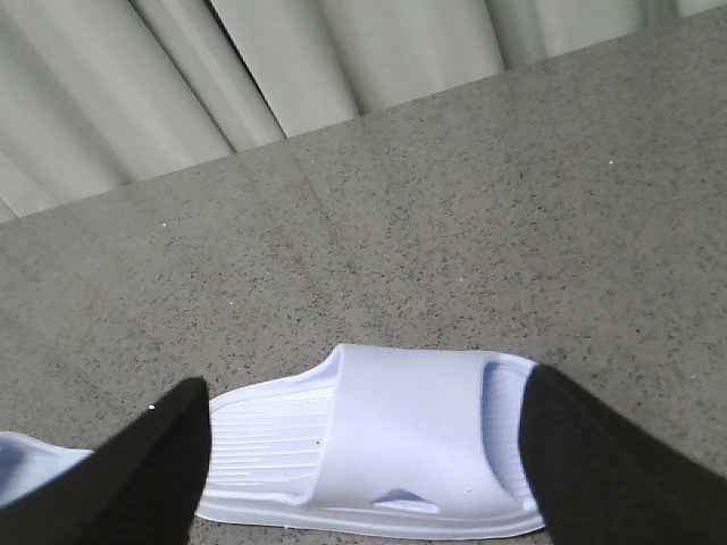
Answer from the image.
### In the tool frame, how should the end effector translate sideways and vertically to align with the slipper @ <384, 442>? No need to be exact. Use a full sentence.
The alignment correction needed for the slipper @ <384, 442> in the gripper frame is 1 cm to the right and 10 cm down.

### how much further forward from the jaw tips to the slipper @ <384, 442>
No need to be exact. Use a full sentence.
The fingertips would come level with the slipper @ <384, 442> after a forward move of 12 cm.

